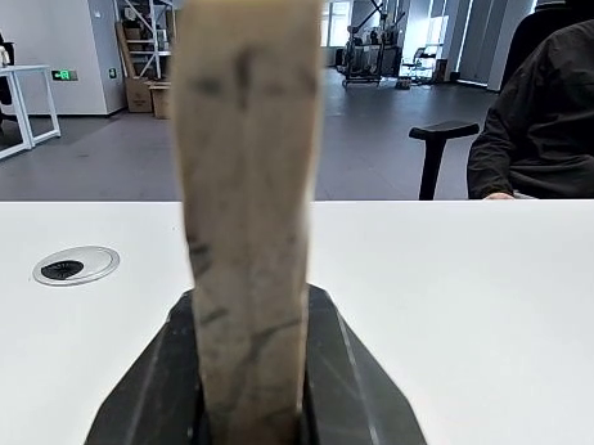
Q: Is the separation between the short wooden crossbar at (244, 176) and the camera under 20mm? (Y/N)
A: N
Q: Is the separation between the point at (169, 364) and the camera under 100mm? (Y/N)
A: Y
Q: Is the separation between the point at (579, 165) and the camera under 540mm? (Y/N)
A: N
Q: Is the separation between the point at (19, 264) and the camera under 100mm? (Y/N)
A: N
